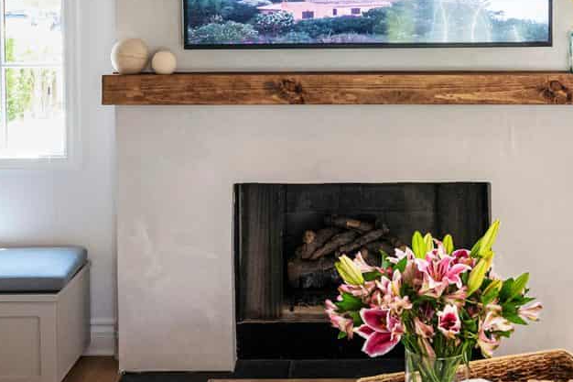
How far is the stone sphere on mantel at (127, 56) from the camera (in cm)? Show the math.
Edge pixels: (110, 55), (149, 55)
True span ≈ 14.7 cm
Apparent span = 149 − 110 = 39 px
Focal length ≈ 920 px
Depth = focal length × true span ÷ apparent span = 920 × 14.7 ÷ 39 = 346.8 cm
